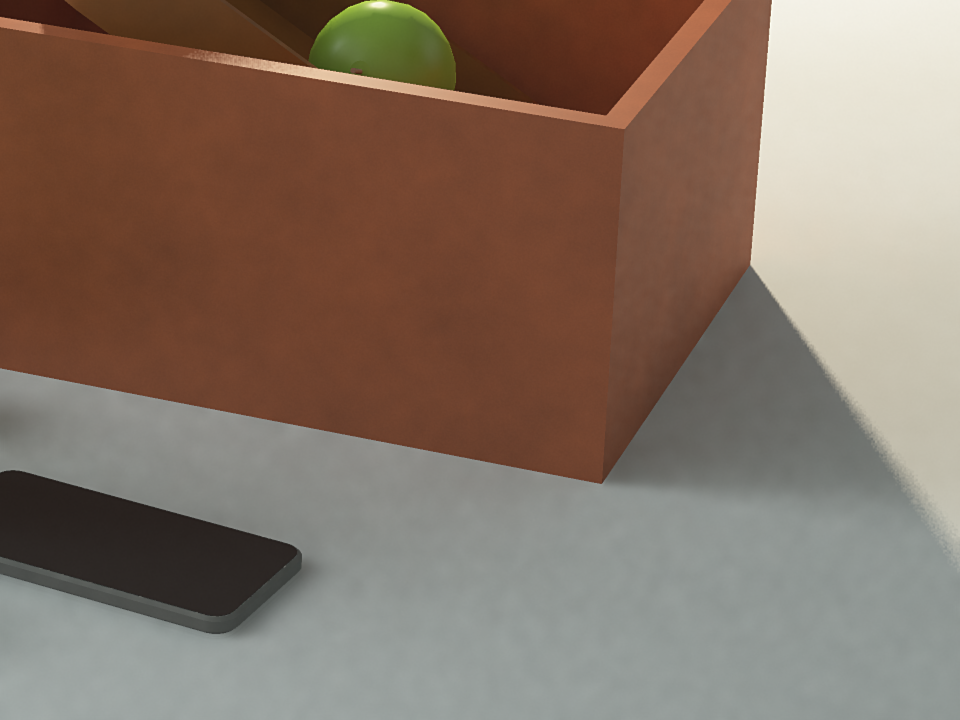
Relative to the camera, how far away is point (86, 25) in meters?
1.85

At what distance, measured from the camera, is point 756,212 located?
185.1 centimetres

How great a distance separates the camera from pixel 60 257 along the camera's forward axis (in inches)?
63.43

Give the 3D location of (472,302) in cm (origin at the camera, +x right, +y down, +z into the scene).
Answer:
(-0.3, -2.5, 155.1)

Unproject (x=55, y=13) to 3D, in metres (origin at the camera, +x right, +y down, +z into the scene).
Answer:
(-0.219, -0.179, 1.820)

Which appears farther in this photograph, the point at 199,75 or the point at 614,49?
the point at 614,49

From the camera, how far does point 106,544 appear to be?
1481 mm

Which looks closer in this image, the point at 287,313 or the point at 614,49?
the point at 287,313

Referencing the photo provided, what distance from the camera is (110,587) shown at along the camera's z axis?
1449mm

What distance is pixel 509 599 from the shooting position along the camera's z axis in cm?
147.0

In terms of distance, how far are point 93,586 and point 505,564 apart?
0.18 metres

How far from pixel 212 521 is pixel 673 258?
25.7cm

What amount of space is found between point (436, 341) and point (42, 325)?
194mm

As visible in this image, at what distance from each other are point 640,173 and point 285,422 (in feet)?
0.68

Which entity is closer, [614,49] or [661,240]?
[661,240]

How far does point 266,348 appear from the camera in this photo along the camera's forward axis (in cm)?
159.5

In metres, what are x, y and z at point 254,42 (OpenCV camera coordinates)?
(-0.102, -0.143, 1.590)

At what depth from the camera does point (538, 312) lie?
60.72 inches

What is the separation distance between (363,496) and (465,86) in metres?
0.29

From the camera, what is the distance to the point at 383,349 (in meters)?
1.57

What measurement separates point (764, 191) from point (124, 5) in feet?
1.40
